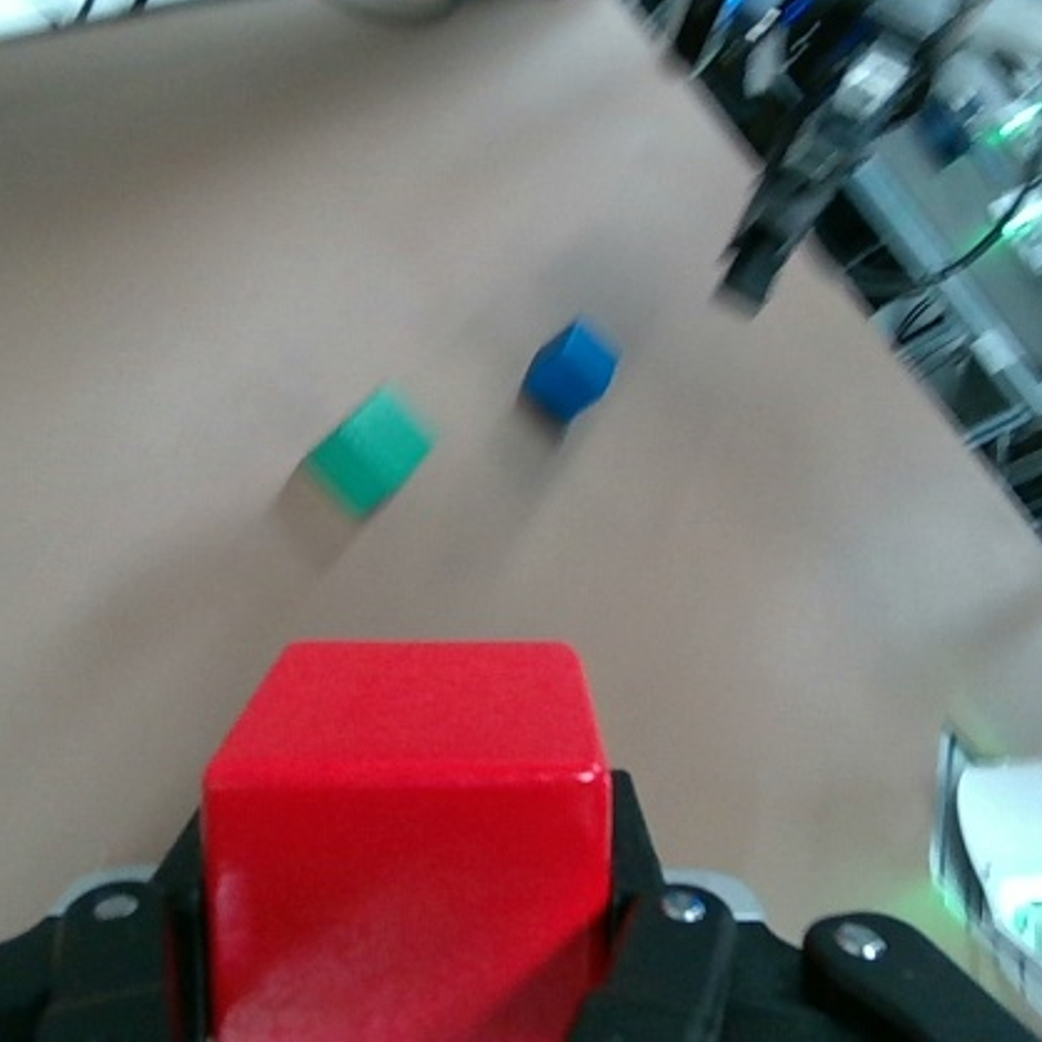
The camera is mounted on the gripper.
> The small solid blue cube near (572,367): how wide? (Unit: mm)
75
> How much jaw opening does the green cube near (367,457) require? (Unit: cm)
4.9
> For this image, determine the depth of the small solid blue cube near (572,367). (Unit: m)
0.730
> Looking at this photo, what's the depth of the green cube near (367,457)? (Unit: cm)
57.0
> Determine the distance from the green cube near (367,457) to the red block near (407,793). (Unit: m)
0.460
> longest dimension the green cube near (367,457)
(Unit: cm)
7.2
